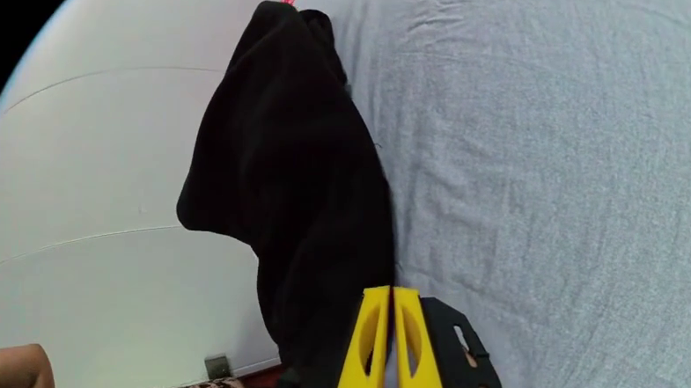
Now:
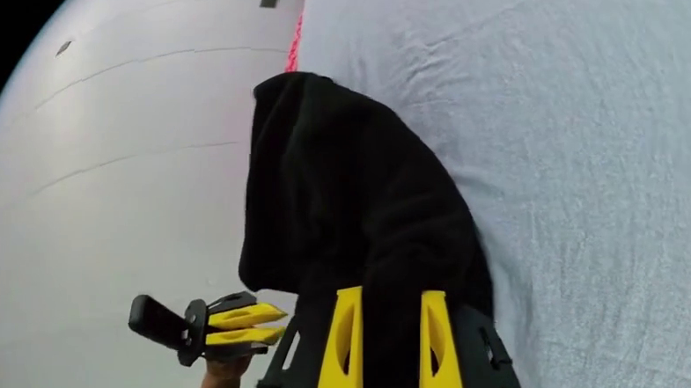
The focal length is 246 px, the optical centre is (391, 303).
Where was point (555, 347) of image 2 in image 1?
[507, 314]
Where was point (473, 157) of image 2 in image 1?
[457, 113]
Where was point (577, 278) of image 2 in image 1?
[542, 249]
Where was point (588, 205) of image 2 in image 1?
[566, 182]
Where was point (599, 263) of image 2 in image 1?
[567, 239]
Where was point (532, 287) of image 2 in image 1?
[494, 251]
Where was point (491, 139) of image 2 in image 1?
[482, 100]
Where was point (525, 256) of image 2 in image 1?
[493, 219]
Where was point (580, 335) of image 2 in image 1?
[535, 307]
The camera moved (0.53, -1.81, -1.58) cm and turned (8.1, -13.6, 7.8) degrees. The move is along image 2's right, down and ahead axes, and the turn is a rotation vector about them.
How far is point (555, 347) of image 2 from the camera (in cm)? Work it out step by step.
Same point in image 1: (507, 314)
Lens distortion: too large to triangulate
Depth by eye ≈ 18.1 cm
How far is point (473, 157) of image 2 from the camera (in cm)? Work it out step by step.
Same point in image 1: (457, 113)
Lens distortion: too large to triangulate
Depth by eye ≈ 20.2 cm
